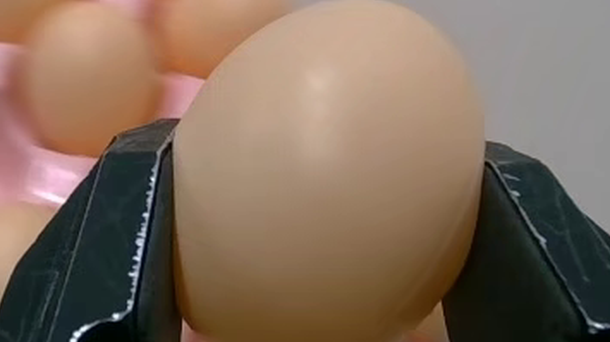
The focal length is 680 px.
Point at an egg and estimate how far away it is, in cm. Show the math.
Location: (327, 179)
Edge pixels: (176, 189), (480, 189)
Apparent span = 480 − 176 = 304 px
Physical span ≈ 3.4 cm
Depth = focal length × physical span / apparent span = 680 × 3.4 / 304 = 7.6 cm
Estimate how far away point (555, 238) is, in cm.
6.7
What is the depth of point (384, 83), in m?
0.07
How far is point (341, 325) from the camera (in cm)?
7.2
